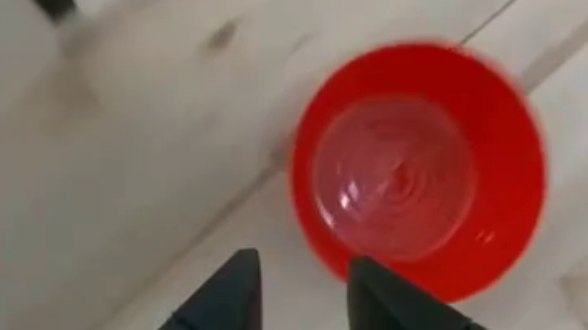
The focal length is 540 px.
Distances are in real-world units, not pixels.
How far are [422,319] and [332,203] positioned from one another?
198 millimetres

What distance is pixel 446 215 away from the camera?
28.1cm

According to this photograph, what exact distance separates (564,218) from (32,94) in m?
0.287

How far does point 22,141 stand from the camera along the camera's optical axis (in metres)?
0.257

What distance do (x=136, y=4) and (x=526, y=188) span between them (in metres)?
0.213

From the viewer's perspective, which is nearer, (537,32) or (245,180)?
(245,180)

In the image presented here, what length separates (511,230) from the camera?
0.262 meters

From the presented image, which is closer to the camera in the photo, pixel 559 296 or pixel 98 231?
pixel 98 231

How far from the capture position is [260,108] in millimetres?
276

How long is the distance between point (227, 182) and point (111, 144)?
61mm

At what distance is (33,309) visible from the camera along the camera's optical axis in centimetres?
25.5

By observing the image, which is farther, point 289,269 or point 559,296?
point 559,296

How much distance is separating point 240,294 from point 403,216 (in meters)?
0.206

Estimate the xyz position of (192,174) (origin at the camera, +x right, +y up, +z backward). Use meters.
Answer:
(-0.052, -0.005, -0.270)

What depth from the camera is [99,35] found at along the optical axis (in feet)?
0.871

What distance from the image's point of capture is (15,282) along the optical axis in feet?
0.833

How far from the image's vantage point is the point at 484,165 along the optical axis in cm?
27.8

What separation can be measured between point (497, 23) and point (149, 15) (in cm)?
18.6

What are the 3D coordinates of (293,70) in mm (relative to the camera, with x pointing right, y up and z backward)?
(-1, 49, -280)

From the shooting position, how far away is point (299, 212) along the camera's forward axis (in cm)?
26.3

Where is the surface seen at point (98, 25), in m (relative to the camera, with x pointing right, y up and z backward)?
(-0.099, 0.070, -0.265)
